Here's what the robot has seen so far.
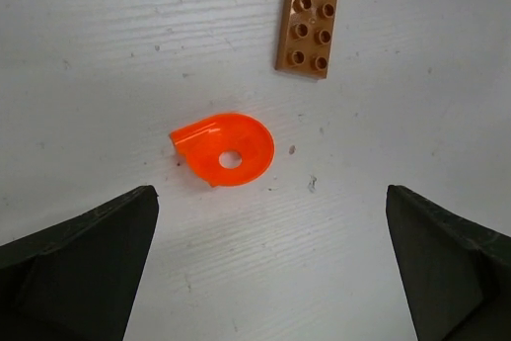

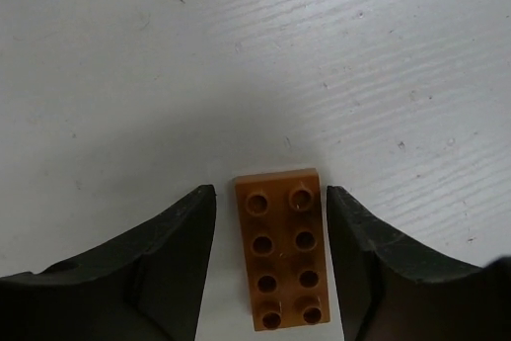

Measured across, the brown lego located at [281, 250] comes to 3.1 cm.
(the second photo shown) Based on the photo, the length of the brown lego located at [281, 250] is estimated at 6.4 cm.
